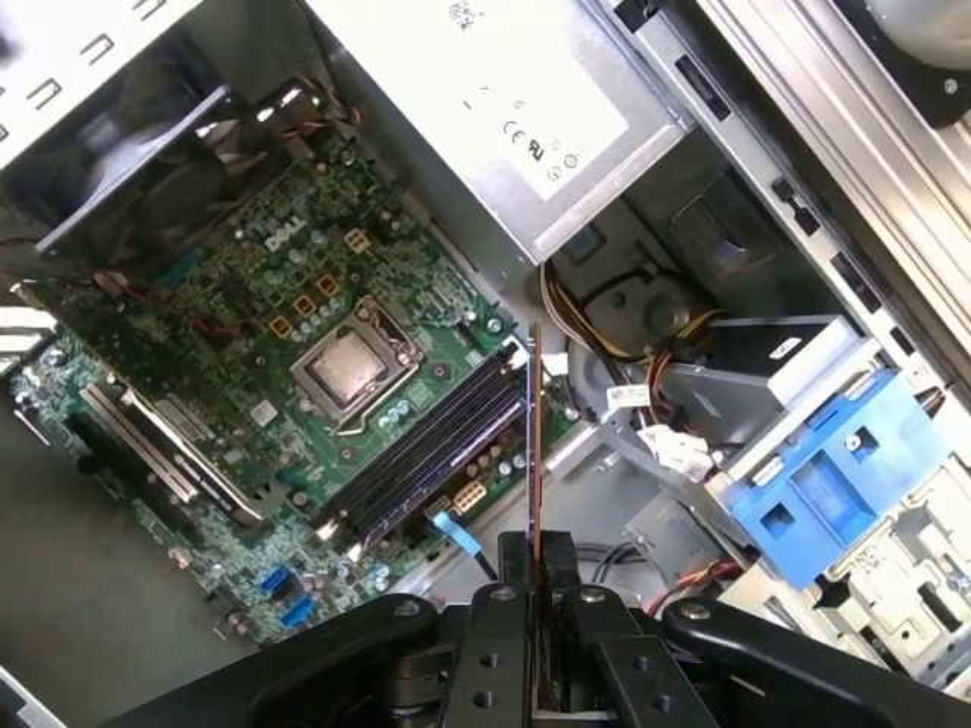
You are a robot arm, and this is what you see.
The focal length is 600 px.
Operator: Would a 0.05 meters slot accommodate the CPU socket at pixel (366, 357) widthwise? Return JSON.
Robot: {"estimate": false}
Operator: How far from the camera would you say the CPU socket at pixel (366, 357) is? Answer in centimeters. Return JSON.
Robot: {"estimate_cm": 36}
